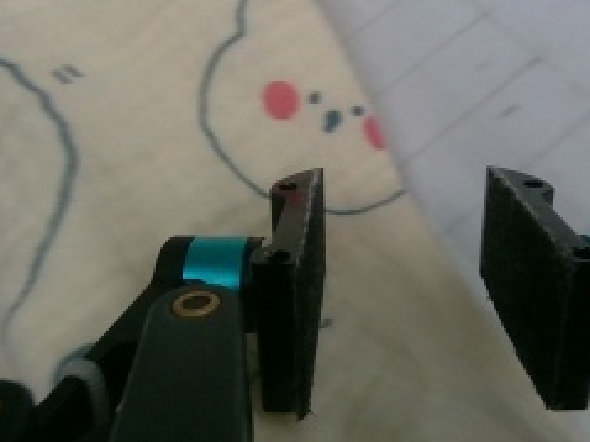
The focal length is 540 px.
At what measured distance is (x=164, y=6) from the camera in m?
0.15

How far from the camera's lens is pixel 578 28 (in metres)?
0.13

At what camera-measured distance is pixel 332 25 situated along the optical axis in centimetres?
14.6

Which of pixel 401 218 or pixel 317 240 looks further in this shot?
pixel 401 218

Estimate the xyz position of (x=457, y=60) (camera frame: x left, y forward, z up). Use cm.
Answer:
(-4.2, 13.3, 4.2)

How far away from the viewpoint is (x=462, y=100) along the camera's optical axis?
129mm

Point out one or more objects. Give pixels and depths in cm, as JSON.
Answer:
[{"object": "printed cloth", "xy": [134, 146], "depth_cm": 13.2}]

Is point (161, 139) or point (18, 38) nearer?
point (161, 139)

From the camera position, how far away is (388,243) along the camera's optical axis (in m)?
0.12

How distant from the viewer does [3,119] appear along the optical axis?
145 mm

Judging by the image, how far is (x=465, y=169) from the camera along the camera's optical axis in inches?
4.85

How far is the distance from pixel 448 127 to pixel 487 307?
1.87 inches

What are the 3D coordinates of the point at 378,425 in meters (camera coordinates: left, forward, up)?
(-0.015, 0.093, -0.035)

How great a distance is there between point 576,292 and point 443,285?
0.05 m

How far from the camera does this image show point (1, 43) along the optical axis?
6.36 inches

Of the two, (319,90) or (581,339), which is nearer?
(581,339)

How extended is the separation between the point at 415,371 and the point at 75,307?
6.8cm
